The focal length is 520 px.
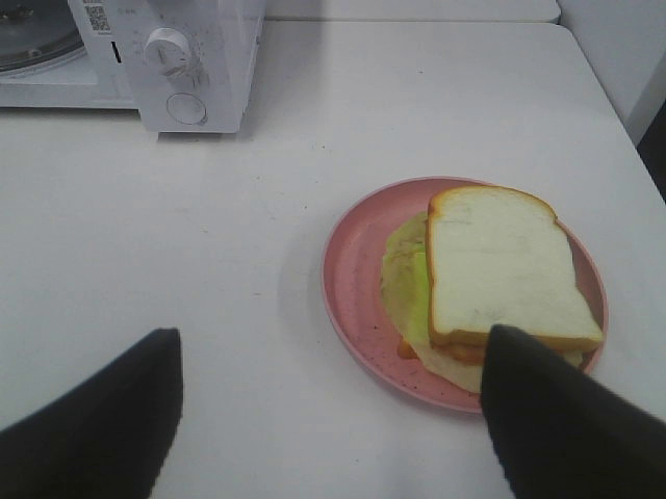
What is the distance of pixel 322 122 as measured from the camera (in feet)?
1.828

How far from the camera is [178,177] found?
501 millimetres

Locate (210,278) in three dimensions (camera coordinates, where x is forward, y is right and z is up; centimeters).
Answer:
(42.6, -10.0, -4.0)

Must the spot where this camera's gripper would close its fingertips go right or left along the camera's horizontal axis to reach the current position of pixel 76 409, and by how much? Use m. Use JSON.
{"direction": "left", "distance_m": 0.040}

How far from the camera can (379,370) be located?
352 millimetres

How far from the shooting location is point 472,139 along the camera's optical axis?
0.543 meters

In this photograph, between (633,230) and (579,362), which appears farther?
(633,230)

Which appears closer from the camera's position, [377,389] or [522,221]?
[377,389]

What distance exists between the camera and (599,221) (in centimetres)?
47.3

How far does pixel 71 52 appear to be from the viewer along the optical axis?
53.0cm

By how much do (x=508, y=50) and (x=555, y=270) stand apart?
386 mm

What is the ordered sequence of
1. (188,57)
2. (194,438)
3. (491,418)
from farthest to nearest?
(188,57), (194,438), (491,418)

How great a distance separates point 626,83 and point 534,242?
30.1 centimetres

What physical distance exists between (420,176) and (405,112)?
0.100 meters

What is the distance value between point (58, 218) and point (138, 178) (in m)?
0.078

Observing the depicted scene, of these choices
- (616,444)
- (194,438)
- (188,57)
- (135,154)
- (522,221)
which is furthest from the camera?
(135,154)

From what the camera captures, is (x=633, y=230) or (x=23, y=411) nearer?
(x=23, y=411)

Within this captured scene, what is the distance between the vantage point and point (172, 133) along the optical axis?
1.776 ft

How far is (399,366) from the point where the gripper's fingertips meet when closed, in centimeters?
26.7

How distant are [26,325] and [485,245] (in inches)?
13.74

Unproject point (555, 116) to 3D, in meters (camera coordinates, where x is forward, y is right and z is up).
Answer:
(0.571, 0.243, 0.123)

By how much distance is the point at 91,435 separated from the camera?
7.7cm

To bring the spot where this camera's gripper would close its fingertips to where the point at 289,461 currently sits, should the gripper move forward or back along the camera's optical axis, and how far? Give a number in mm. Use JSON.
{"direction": "forward", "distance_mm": 215}

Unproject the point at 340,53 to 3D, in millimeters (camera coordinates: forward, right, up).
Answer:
(644, 10, 218)

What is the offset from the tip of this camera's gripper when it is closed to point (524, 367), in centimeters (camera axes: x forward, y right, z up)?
(-2.1, 3.6, 0.5)

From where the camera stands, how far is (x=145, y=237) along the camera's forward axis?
0.453 metres

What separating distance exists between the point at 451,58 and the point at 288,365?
0.443m
